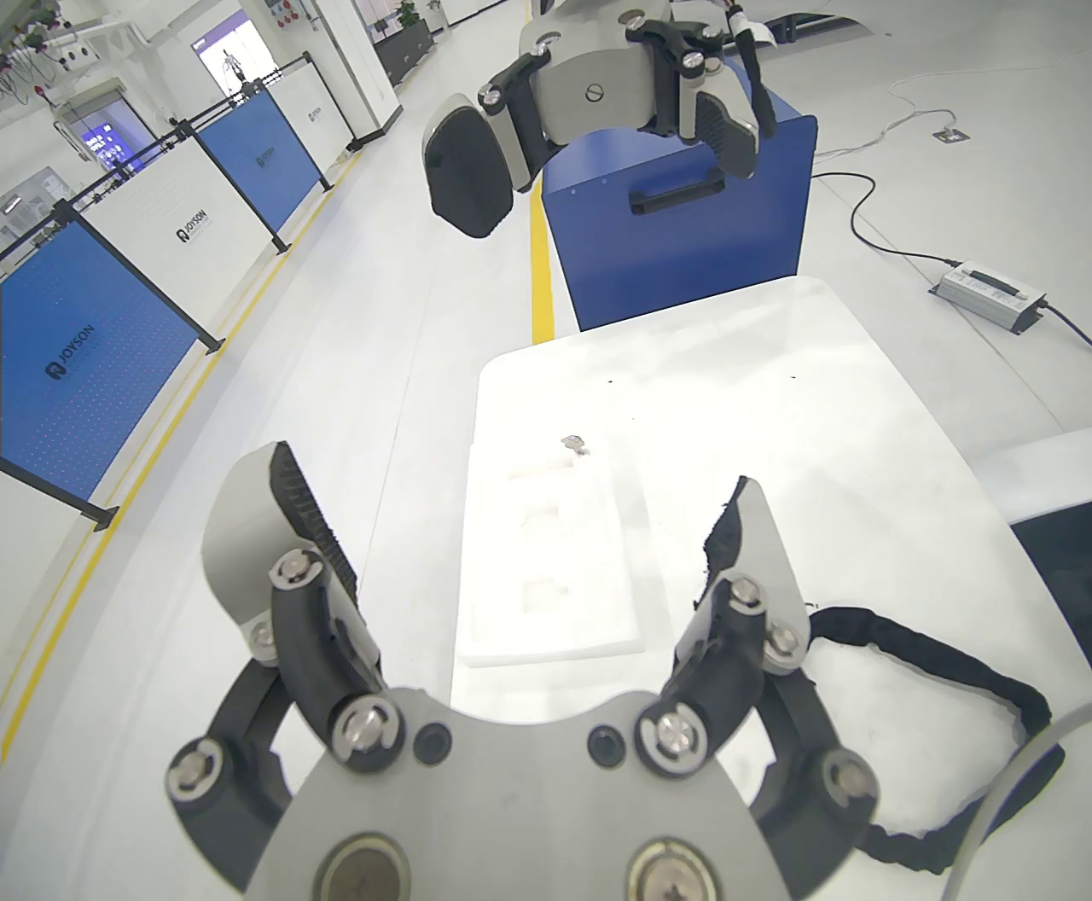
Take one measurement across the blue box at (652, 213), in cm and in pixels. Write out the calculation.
Actual span: about 40.2 cm
Edge pixels: (555, 240), (810, 171)
Apparent span = sqrt((810 - 555)^2 + (240 - 171)^2) = 264 px
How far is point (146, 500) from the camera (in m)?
2.108
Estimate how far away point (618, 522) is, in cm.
47.0
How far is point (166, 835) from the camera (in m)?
1.046
